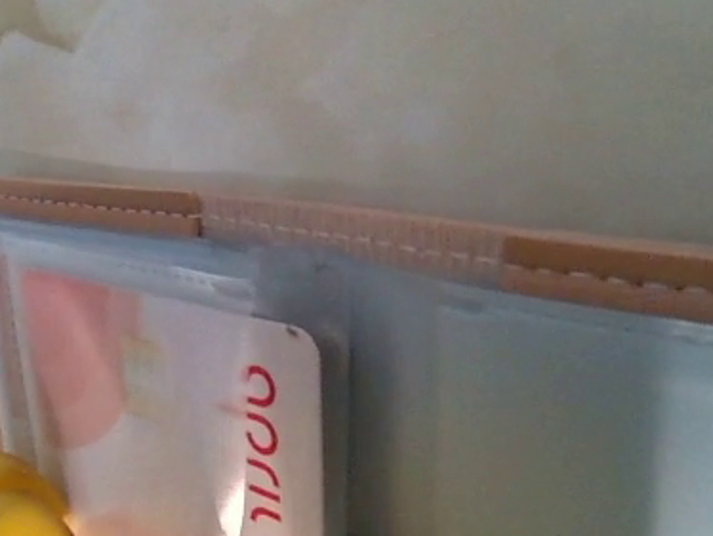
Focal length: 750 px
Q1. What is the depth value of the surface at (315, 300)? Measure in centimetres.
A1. Roughly 7.8 centimetres.

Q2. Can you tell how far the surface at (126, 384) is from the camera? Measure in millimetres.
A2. 94 millimetres.

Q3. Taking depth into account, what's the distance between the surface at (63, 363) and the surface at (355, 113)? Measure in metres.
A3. 0.055 metres or so.

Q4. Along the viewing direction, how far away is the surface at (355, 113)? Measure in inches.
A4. About 3.2 inches.

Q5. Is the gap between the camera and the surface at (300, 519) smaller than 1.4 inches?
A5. no

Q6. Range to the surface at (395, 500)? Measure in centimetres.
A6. About 8.5 centimetres from the camera.

